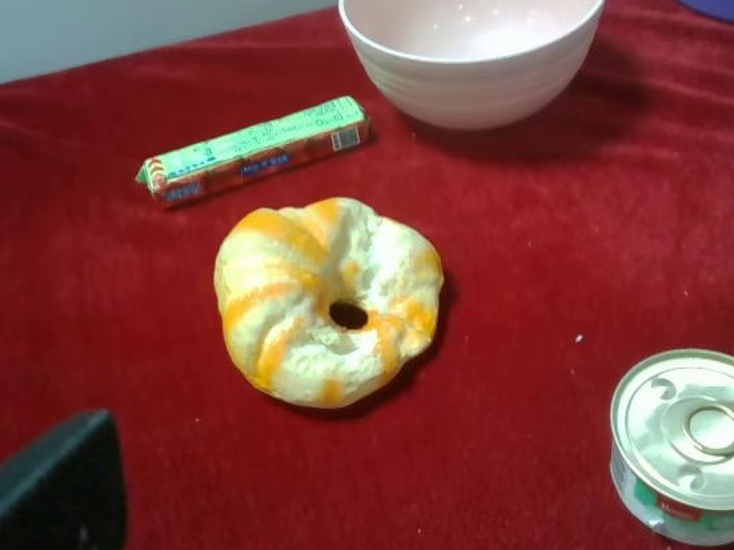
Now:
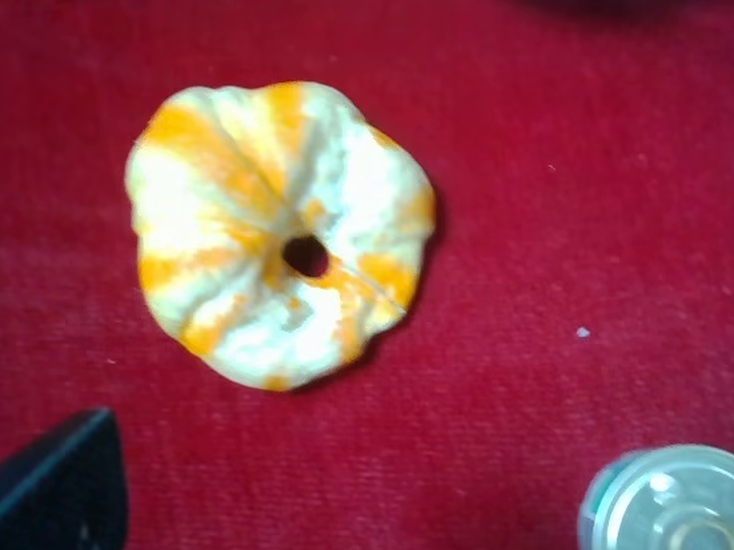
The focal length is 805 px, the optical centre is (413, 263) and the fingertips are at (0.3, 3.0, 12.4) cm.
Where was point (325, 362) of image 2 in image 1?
[370, 371]
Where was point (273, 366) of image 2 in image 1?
[328, 371]
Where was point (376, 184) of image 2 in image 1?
[394, 244]
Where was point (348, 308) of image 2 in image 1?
[384, 335]
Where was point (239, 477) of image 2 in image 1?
[306, 490]
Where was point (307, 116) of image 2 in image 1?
[341, 205]
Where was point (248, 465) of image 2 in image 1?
[313, 479]
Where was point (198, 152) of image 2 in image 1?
[265, 225]
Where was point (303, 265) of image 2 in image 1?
[346, 322]
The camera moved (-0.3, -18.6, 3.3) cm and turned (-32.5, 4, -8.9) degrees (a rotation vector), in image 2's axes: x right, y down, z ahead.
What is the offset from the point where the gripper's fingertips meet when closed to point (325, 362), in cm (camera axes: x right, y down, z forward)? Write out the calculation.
In image 1: (370, 371)
Lens distortion: small
Without the rotation = (370, 371) rotated by (32.5, -4, 8.9) degrees = (326, -123)
Parallax in y = -123 - 362 = -485 px
Pixels from centre = -123 - 263 = -386 px
Depth = (focal length · move down - pixels from centre · move ahead) / parallax = (805 · (-18.6) - (-386) · 3.3) / (-485) = (-14973 - (-1273.8)) / (-485) = -13699.2 / (-485) = 28.2 cm
Right of the camera = (x - centre x) · depth / focal length = (325 - 413) · 28.2 / 805 = -3.1 cm
Down from the camera = (y - centre y) · depth / focal length = (362 - 263) · 28.2 / 805 = 3.5 cm
From the fingertips = (right, down, depth) - fingertips = (-3.1, 3.5, 28.2) - (0.3, 3.0, 12.4) = (-3.4, 0.5, 15.8) cm
Is that point where the fingertips would close? no
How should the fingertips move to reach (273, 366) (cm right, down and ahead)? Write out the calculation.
In image 1: (328, 371)
Lens distortion: small
Without the rotation = (328, 371) rotated by (32.5, -4, 8.9) degrees = (280, -132)
Parallax in y = -132 - 366 = -498 px
Pixels from centre = -132 - 263 = -395 px
Depth = (focal length · move down - pixels from centre · move ahead) / parallax = (805 · (-18.6) - (-395) · 3.3) / (-498) = (-14973 - (-1303.5)) / (-498) = -13669.5 / (-498) = 27.4 cm
Right of the camera = (x - centre x) · depth / focal length = (273 - 413) · 27.4 / 805 = -4.8 cm
Down from the camera = (y - centre y) · depth / focal length = (366 - 263) · 27.4 / 805 = 3.5 cm
From the fingertips = (right, down, depth) - fingertips = (-4.8, 3.5, 27.4) - (0.3, 3.0, 12.4) = (-5.1, 0.5, 15.0) cm
Is that point where the fingertips would close? no
